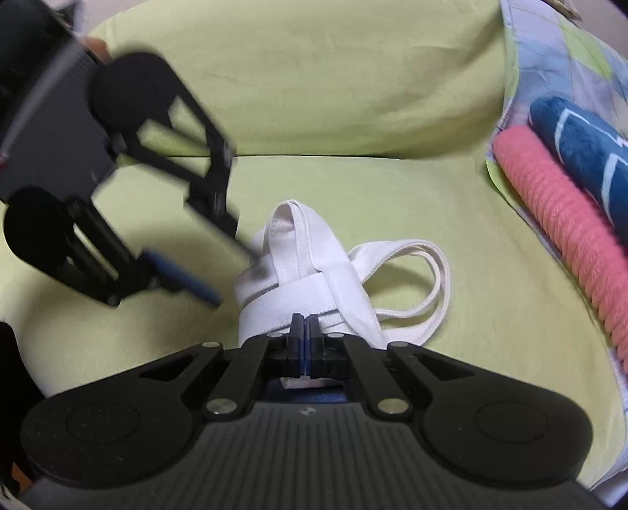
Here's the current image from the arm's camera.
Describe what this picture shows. A black robot gripper is in front of a folded white fabric item with a looped strap on a light green sofa, with another gripper at the left and pink and blue textiles at the right.
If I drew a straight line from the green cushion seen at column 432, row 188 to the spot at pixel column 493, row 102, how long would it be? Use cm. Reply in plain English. Somewhere around 23.4 cm.
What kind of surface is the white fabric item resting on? A light green sofa seat
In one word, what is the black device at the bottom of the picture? Gripper
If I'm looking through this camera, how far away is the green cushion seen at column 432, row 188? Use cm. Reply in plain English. Close to 43.4 cm.
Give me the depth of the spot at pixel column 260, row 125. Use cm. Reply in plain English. It's about 54.6 cm away.
